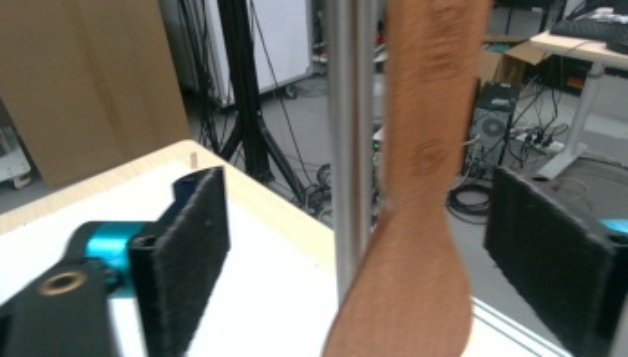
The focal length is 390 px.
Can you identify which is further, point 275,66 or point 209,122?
point 275,66

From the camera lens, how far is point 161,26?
6.145ft

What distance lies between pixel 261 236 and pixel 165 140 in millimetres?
1757

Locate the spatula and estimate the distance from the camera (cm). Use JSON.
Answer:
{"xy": [422, 187], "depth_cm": 12.9}

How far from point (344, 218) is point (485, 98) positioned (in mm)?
1643

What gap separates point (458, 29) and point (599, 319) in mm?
79

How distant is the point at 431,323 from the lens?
0.155 meters

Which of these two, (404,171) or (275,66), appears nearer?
(404,171)

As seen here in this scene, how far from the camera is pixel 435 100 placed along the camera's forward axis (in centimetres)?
11.8

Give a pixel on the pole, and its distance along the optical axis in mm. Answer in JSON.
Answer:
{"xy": [350, 124], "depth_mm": 164}

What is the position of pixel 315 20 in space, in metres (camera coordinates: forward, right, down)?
(2.937, 0.015, -1.180)

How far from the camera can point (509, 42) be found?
243.9 centimetres

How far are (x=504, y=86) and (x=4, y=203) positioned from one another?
2346mm

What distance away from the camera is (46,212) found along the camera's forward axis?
2.154ft

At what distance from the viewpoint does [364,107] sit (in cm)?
16.1

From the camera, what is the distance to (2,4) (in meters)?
1.505

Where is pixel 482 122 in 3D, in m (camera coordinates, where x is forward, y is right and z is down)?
(1.612, 0.694, -0.231)

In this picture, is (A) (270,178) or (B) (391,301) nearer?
(B) (391,301)

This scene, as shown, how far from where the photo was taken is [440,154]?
0.126m
